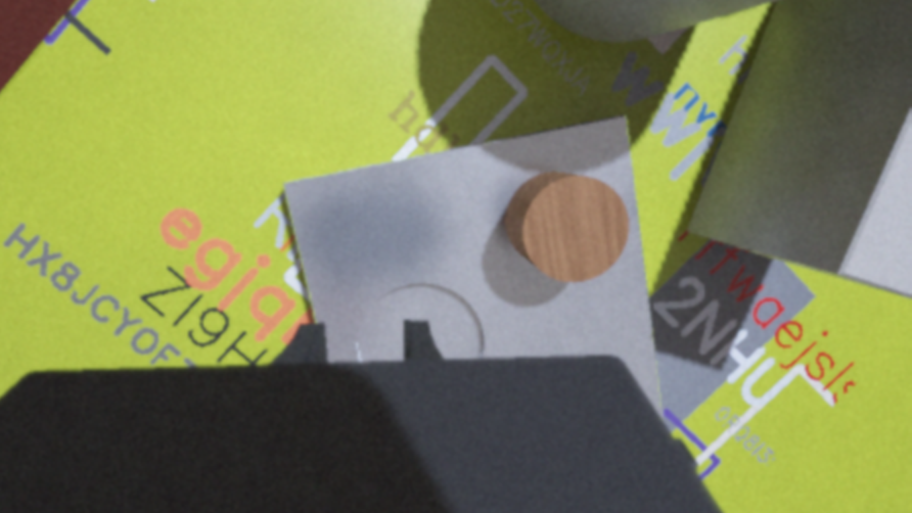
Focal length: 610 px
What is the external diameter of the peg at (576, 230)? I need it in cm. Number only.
3

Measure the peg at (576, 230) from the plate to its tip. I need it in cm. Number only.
3

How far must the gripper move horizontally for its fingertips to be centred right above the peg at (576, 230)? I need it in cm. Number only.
6

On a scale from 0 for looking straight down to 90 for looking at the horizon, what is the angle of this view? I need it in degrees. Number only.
13

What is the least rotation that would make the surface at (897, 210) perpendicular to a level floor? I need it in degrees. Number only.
90

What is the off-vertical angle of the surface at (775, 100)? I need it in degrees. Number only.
0

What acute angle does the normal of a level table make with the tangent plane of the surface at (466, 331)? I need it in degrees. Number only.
90

